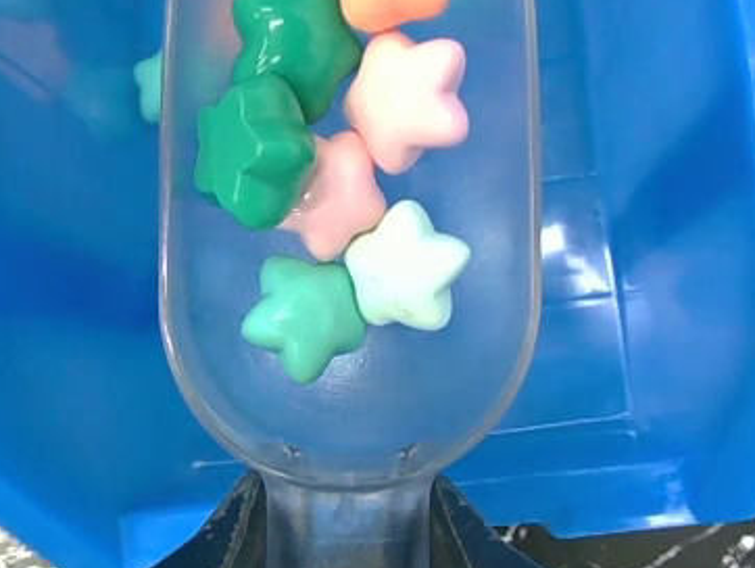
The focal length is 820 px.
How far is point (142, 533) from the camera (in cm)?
18.7
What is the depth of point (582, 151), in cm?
22.5
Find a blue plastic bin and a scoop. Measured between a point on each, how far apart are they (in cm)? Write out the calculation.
Blue plastic bin: at (699, 291), depth ≈ 15.8 cm
Scoop: at (347, 450), depth ≈ 11.9 cm
Difference across the image ≈ 7.3 cm
Depth difference = 15.8 - 11.9 = 3.9 cm
Straight-line distance = sqrt(difference across the image^2 + depth difference^2) = sqrt(7.3^2 + 3.9^2) = 8.3 cm
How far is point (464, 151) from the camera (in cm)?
11.9
